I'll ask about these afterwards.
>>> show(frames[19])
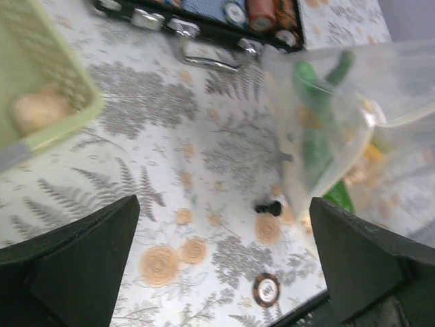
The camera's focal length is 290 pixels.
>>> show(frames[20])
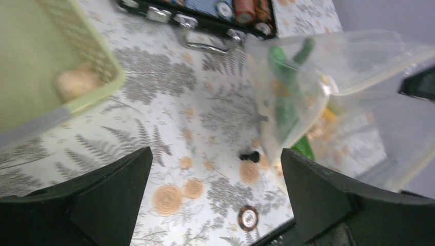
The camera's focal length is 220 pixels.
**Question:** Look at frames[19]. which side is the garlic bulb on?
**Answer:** left

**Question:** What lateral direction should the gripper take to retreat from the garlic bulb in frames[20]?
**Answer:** right

